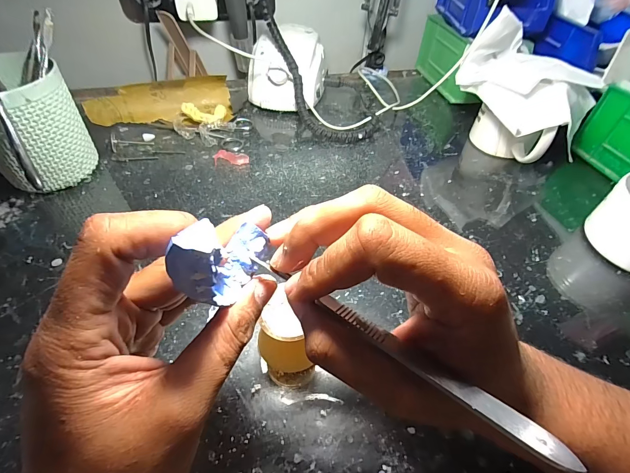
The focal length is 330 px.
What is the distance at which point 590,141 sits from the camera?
1.392ft

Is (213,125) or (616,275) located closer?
(616,275)

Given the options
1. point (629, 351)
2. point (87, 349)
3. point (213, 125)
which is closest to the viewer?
point (87, 349)

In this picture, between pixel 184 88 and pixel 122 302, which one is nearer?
pixel 122 302

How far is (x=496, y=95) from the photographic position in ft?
1.211

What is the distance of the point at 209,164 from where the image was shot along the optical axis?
1.317 feet

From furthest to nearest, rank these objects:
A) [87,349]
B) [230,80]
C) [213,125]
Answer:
[230,80]
[213,125]
[87,349]

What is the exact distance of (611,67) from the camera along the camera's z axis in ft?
1.353

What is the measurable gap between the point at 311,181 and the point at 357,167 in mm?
64

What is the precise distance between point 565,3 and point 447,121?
0.209m

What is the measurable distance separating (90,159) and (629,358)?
544mm

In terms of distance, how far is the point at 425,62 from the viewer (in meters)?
0.582

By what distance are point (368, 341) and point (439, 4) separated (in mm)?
633

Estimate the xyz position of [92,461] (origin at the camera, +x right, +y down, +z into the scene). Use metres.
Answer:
(-0.076, 0.077, 0.114)

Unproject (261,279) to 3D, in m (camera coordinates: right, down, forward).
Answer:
(-0.026, 0.021, 0.159)

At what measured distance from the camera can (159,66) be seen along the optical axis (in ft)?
1.731

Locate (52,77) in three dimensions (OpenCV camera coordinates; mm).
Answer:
(-244, -148, 308)

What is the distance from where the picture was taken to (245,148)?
42.7cm

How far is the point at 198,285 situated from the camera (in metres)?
0.122

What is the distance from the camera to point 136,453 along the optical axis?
0.388 feet

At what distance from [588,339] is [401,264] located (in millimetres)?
259

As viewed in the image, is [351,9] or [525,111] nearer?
[525,111]

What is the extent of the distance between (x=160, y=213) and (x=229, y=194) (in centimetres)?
25.4
